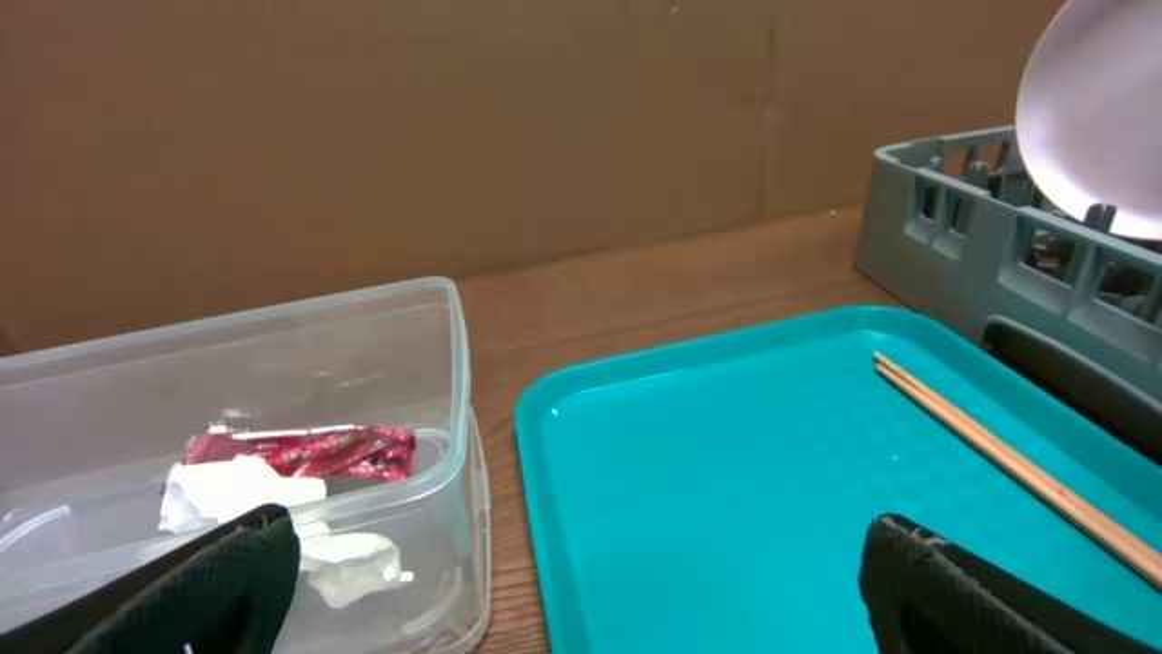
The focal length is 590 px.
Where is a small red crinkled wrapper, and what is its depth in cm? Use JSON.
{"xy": [345, 451], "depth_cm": 32.9}
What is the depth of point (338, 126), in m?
0.520
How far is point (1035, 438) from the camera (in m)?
0.328
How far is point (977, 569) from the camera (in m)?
0.073
